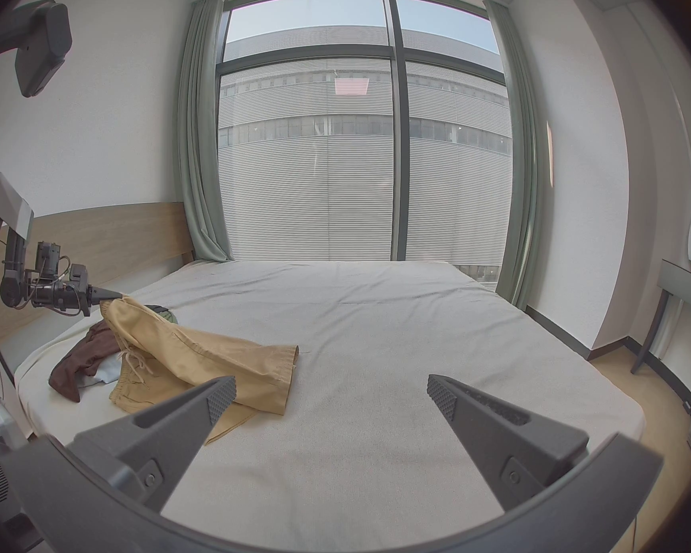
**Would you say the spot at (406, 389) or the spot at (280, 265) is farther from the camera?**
spot at (280, 265)

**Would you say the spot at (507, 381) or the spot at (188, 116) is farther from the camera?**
spot at (188, 116)

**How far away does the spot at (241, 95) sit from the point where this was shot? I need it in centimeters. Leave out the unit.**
118.2

